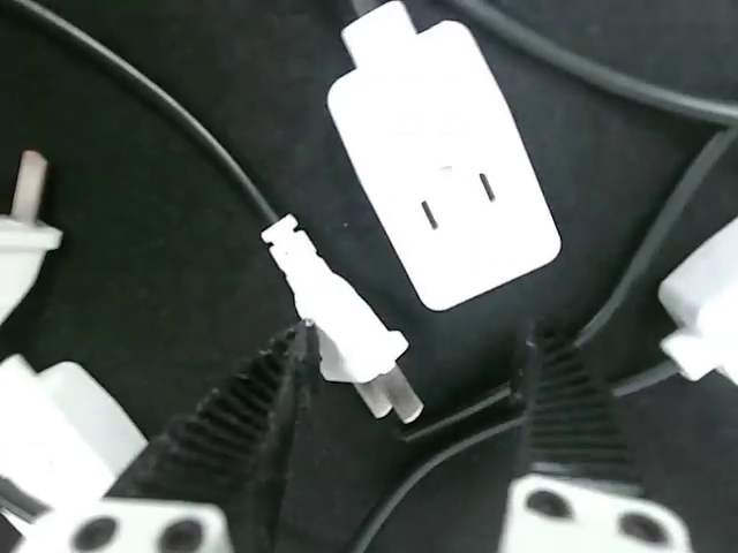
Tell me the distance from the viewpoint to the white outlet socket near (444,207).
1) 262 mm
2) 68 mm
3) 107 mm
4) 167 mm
3

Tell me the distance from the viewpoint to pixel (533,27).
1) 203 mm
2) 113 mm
2

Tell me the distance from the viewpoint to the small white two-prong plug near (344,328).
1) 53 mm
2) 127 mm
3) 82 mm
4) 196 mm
2

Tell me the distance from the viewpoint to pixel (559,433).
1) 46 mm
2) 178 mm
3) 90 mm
3

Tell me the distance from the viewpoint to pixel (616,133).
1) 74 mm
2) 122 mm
2

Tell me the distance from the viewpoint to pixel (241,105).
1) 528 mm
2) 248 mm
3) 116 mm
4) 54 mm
3

